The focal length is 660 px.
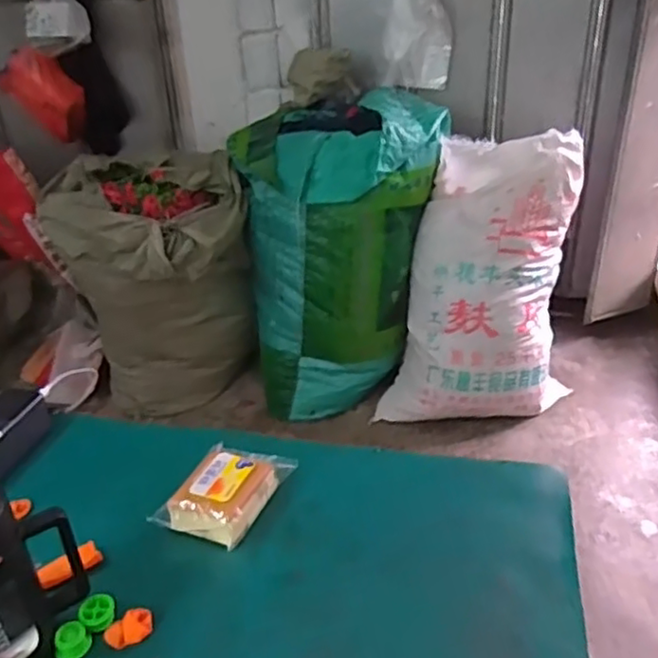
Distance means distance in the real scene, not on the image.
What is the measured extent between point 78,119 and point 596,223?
1737mm

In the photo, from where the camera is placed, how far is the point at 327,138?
5.472 ft

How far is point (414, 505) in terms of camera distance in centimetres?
62.4

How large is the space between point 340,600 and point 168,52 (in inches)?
80.07

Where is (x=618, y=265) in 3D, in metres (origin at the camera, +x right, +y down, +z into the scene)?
(0.896, -0.195, 2.028)

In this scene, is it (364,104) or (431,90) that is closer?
(364,104)

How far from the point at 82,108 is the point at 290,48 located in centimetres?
74.5

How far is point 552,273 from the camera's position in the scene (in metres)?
1.718

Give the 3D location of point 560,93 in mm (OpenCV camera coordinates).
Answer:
(694, -706, 1965)

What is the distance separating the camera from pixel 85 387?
199.1 centimetres

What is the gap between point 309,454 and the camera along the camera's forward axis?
0.680 meters

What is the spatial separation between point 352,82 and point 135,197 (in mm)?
749

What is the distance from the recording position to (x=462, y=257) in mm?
1648

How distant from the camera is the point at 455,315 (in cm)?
169.5

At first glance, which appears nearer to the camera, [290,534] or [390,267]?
[290,534]

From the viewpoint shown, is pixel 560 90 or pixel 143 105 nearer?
pixel 560 90

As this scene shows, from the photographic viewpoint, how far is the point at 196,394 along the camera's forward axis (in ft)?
6.370

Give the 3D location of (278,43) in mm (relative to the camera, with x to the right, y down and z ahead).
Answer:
(-159, -893, 2050)

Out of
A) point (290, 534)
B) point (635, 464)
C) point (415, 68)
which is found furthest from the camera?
point (415, 68)

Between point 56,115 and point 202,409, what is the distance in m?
1.120

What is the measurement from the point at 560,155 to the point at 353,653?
134.7 centimetres

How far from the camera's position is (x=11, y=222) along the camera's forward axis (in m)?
2.288

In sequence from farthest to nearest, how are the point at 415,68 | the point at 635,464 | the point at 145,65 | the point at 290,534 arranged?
the point at 145,65, the point at 415,68, the point at 635,464, the point at 290,534
